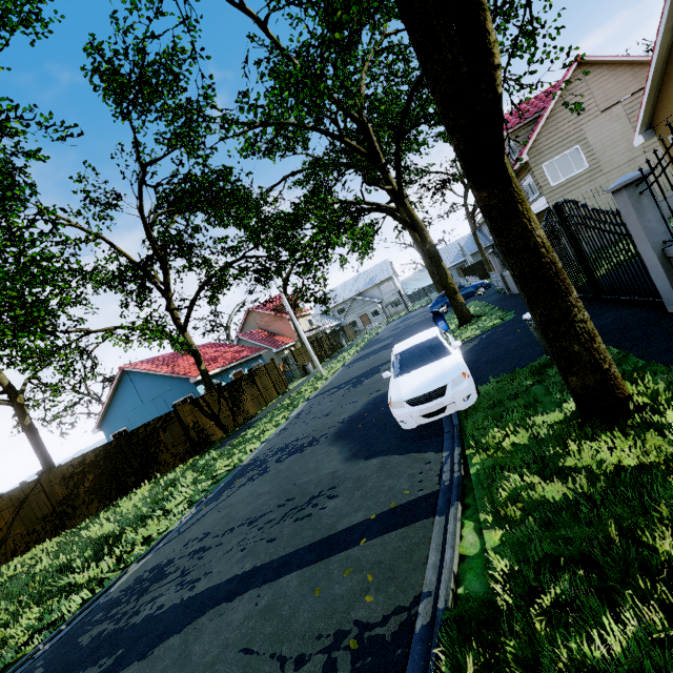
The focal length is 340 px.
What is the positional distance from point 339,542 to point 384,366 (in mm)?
11411

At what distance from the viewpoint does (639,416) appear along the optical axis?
3.67m

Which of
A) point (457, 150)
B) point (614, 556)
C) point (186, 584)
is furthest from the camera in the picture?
point (186, 584)

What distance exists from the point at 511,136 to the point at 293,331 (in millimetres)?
28135

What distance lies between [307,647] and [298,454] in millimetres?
5841

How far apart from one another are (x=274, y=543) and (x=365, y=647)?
8.68 feet

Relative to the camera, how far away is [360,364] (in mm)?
20344

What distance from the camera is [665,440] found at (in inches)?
120

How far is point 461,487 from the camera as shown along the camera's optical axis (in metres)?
4.29

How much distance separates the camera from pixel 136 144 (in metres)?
13.0

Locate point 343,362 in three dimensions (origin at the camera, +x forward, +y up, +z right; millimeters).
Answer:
(25688, -1967, 522)

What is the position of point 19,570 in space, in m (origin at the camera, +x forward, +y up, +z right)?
(10.30, -7.16, -9.70)

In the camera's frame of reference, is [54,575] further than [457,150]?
Yes

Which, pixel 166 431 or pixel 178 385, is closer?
pixel 166 431

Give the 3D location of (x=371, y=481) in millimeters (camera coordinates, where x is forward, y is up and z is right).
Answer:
(5582, -2399, 584)

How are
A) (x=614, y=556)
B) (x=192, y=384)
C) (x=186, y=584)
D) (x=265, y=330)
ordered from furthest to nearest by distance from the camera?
(x=265, y=330)
(x=192, y=384)
(x=186, y=584)
(x=614, y=556)

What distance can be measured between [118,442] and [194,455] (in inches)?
129

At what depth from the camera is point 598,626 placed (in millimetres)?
2125

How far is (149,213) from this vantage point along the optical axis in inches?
744

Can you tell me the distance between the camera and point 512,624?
92.9 inches

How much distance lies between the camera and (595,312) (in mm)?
7926

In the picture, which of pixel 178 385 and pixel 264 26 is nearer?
pixel 264 26

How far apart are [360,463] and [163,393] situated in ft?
73.4
